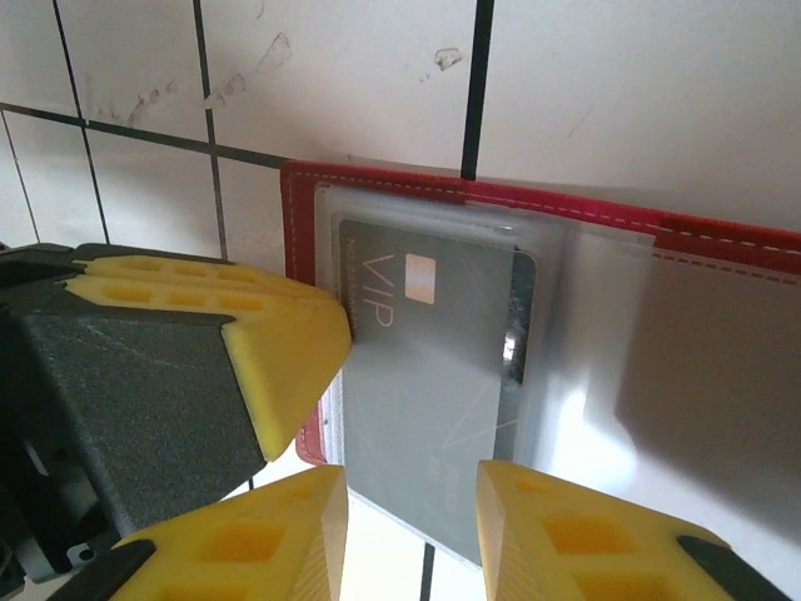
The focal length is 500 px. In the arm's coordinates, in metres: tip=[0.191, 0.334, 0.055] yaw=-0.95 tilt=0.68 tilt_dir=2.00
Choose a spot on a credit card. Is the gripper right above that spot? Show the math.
Credit card: at (426, 363)
Going straight down, the gripper lands at: (499, 409)
Error right in the image ≈ -0.020 m
Error up in the image ≈ 0.007 m
Image right, in the arm's axes = (cos(yaw), sin(yaw)) = (cos(-0.95), sin(-0.95)) = (0.582, -0.813)
Image up, in the arm's axes = (-sin(yaw), cos(yaw)) = (0.813, 0.582)
Move = error right * image right + error up * image up = -0.020 * (0.582, -0.813) + 0.007 * (0.813, 0.582) = (-0.006, 0.020) m
New position = tip + move = (0.191, 0.334) + (-0.006, 0.020) = (0.185, 0.354) m
Distance to move = sqrt((-0.006)^2 + 0.020^2) = 0.021 m
Lined up (within 0.02 m)? 0.021 >= 0.02, so no
